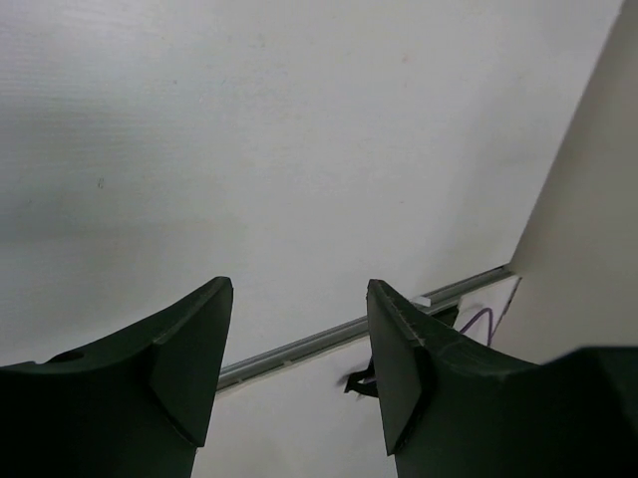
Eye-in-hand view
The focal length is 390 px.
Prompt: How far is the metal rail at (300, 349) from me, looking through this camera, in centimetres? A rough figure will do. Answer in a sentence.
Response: The camera is separated from the metal rail at (300, 349) by 45 centimetres.

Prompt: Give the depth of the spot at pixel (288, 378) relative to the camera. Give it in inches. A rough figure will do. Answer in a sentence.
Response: The spot at pixel (288, 378) appears at a camera distance of 18 inches.

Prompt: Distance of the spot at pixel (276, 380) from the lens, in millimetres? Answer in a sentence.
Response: Relative to the camera, the spot at pixel (276, 380) sits at a depth of 440 millimetres.

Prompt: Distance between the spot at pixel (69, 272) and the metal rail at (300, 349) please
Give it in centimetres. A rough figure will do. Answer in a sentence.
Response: The segment joining the spot at pixel (69, 272) and the metal rail at (300, 349) has a length of 27 centimetres.

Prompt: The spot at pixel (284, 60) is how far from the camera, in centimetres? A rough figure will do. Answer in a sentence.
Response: Relative to the camera, the spot at pixel (284, 60) sits at a depth of 27 centimetres.

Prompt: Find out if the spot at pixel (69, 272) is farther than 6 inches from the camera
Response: Yes

